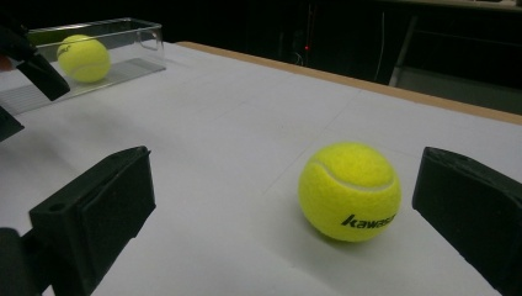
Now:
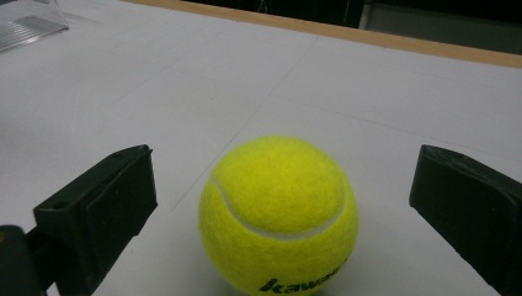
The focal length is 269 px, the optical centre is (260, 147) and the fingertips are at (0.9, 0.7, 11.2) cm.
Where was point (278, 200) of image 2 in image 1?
[358, 169]
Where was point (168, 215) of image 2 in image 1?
[261, 196]
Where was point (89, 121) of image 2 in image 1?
[194, 133]
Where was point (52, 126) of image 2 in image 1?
[169, 134]
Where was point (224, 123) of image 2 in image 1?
[293, 144]
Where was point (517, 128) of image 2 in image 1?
out of view
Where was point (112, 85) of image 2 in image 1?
[206, 111]
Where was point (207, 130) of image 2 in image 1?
[281, 147]
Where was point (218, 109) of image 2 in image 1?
[287, 134]
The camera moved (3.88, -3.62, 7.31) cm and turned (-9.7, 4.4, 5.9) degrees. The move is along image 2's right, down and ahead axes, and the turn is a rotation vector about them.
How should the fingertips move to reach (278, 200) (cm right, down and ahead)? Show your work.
Match in image 1: (358, 169)
Lens distortion: small
Without the rotation = (358, 169) rotated by (9.7, -4.4, -5.9) degrees = (335, 114)
Shift in y = 114 - 200 = -86 px
Pixels from centre = 114 - 147 = -33 px
Depth = (focal length · move down - pixels from centre · move ahead) / shift = (269 · (-3.62) - (-33) · 7.31) / (-86) = (-973.78 - (-241.23)) / (-86) = -732.55 / (-86) = 8.5 cm
Right of the camera = (x - centre x) · depth / focal length = (278 - 260) · 8.5 / 269 = 0.6 cm
Down from the camera = (y - centre y) · depth / focal length = (200 - 147) · 8.5 / 269 = 1.7 cm
From the fingertips = (right, down, depth) - fingertips = (0.6, 1.7, 8.5) - (0.9, 0.7, 11.2) = (-0.3, 1.0, -2.7) cm
Would closing now pinch that exact spot? maybe
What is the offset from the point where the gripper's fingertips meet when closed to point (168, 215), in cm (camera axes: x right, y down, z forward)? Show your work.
Match in image 1: (261, 196)
Lens distortion: small
Without the rotation = (261, 196) rotated by (9.7, -4.4, -5.9) degrees = (243, 151)
Shift in x = 243 - 168 = 75 px
Pixels from centre = 243 - 260 = -17 px
Depth = (focal length · move right - pixels from centre · move ahead) / shift = (269 · 3.88 - (-17) · 7.31) / 75 = (1043.72 - (-124.27)) / 75 = 1167.99 / 75 = 15.6 cm
Right of the camera = (x - centre x) · depth / focal length = (168 - 260) · 15.6 / 269 = -5.3 cm
Down from the camera = (y - centre y) · depth / focal length = (215 - 147) · 15.6 / 269 = 3.9 cm
From the fingertips = (right, down, depth) - fingertips = (-5.3, 3.9, 15.6) - (0.9, 0.7, 11.2) = (-6.2, 3.2, 4.4) cm
Would closing now pinch that exact spot? no
